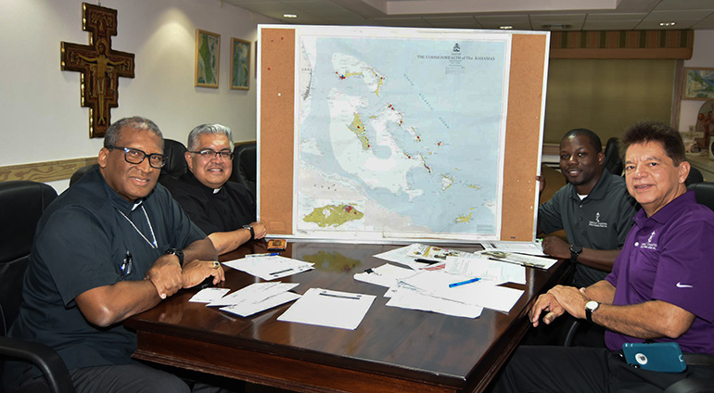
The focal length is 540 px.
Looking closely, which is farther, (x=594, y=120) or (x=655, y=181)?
(x=594, y=120)

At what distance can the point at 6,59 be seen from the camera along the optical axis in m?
3.74

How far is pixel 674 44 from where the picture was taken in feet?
26.0

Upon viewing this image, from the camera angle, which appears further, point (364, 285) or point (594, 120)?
point (594, 120)

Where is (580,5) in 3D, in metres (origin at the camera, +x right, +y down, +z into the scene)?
(2.59, -2.22, 6.26)

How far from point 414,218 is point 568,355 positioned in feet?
2.83

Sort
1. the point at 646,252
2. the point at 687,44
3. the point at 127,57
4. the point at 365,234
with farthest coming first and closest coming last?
the point at 687,44 → the point at 127,57 → the point at 365,234 → the point at 646,252

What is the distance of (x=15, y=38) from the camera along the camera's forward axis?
12.4 feet

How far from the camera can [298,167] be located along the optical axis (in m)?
2.45

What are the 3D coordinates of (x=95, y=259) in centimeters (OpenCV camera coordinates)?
(-75, 18, 156)

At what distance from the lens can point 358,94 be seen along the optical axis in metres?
2.43

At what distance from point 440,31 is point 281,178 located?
0.97 meters

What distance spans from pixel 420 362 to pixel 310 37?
1620mm

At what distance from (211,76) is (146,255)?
4.85m

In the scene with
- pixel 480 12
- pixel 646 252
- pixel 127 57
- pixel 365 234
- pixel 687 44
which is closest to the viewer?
pixel 646 252

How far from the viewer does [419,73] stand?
95.4 inches

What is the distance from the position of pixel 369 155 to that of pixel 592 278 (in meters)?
1.18

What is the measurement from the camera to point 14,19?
3.77 m

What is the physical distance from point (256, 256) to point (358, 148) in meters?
0.67

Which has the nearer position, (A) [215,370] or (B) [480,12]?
(A) [215,370]

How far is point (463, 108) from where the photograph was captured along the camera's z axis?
2430 mm

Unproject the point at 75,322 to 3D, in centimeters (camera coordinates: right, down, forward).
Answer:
(-85, 38, 164)

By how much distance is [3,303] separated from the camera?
1.76m
